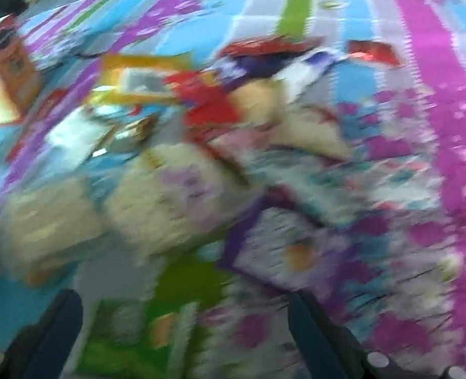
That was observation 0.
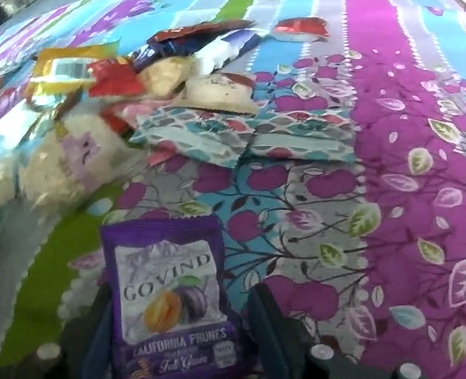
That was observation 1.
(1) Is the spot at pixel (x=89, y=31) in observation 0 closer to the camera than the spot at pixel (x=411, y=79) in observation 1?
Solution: No
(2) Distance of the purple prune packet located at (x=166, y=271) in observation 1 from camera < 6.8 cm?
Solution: No
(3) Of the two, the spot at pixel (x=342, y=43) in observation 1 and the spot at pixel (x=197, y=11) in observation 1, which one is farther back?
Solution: spot at pixel (x=197, y=11) in observation 1
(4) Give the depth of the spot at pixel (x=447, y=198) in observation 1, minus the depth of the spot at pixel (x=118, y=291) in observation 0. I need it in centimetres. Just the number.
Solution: -2.9
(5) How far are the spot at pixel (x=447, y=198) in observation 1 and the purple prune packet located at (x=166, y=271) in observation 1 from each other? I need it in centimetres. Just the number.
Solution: 15.4
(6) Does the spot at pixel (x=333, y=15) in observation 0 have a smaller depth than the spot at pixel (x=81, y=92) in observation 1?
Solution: No
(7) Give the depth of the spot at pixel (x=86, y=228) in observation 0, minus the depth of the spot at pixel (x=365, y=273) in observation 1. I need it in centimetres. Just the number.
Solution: 6.6
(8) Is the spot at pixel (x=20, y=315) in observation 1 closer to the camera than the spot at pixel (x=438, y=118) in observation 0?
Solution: Yes
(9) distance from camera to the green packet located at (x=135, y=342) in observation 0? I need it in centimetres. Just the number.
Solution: 15.1
